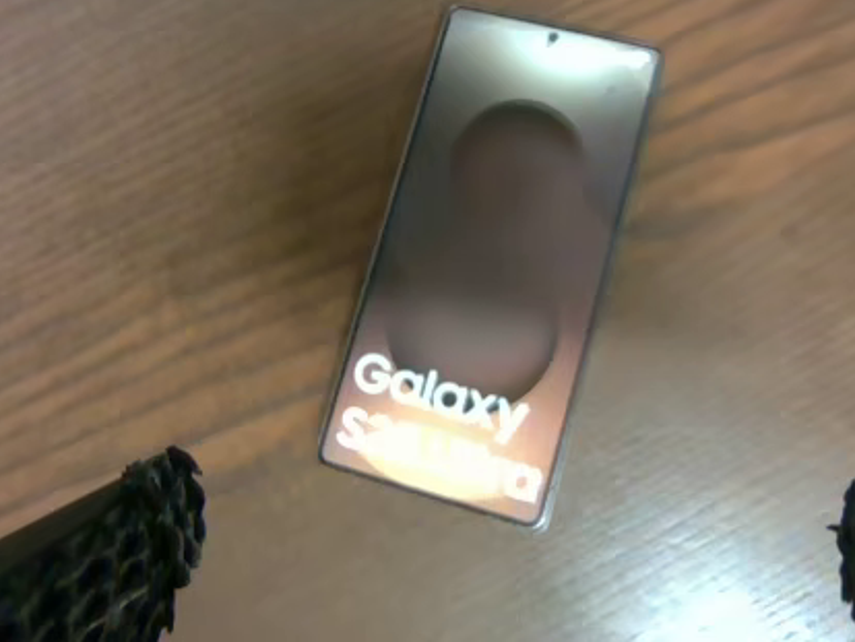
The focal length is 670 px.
Query: Should the TCP slide left or right to align with the phone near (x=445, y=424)?
Result: Confirmed: left.
Query: Along the approach axis only, how far from the fingertips to the phone?
Result: Still 10.1 centimeters.
